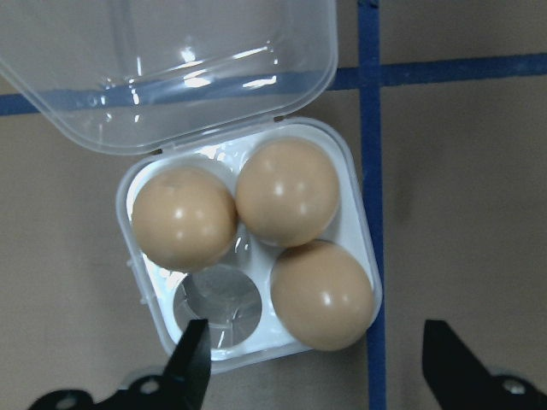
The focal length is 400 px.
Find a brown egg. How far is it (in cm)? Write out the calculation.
Location: (321, 292)
Opposite edges: (276, 311), (369, 281)
Size in the image = √((369 - 276)² + (311 - 281)²) = 98 px
Real size ≈ 4.0 cm
Depth = focal length · real size / size in the image = 400 · 4.0 / 98 = 16.3 cm
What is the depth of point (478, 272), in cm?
21.0
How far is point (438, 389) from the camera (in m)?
0.127
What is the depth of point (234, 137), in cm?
16.5
